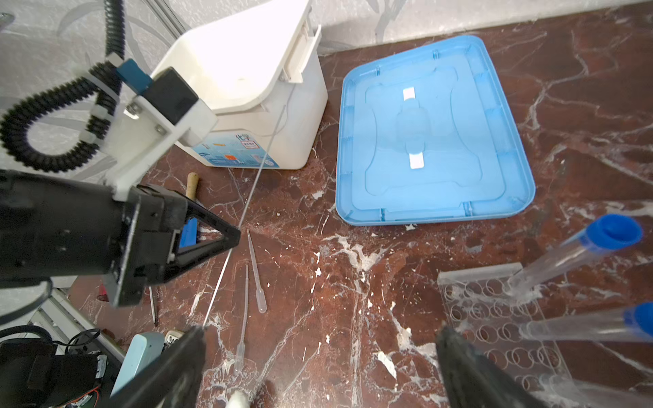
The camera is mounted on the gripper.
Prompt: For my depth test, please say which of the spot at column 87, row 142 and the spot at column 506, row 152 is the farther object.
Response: the spot at column 506, row 152

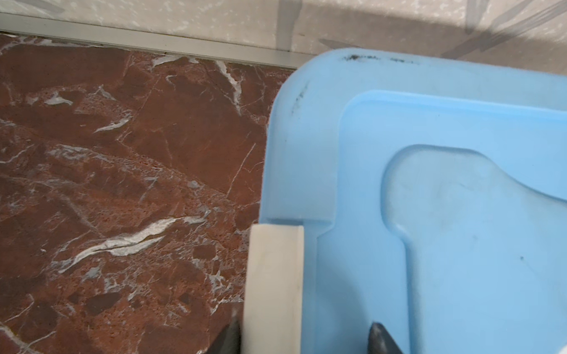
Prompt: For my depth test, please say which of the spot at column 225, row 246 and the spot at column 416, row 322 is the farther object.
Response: the spot at column 225, row 246

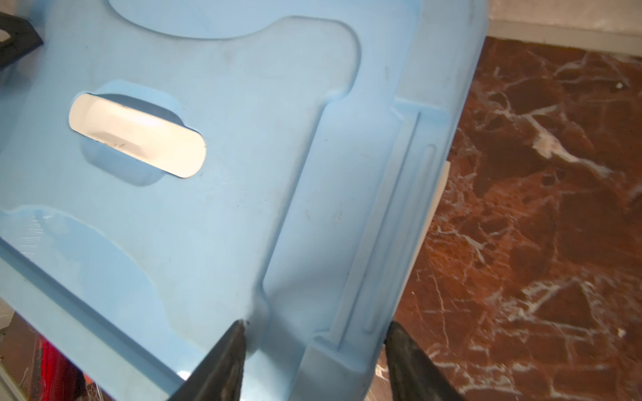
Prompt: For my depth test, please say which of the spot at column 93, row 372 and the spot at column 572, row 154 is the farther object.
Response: the spot at column 572, row 154

